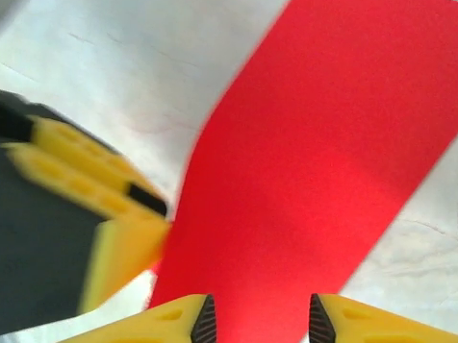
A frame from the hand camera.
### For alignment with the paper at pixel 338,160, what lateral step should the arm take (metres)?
Right: 0.033 m.

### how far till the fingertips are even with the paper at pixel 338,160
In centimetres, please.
7.9 cm.

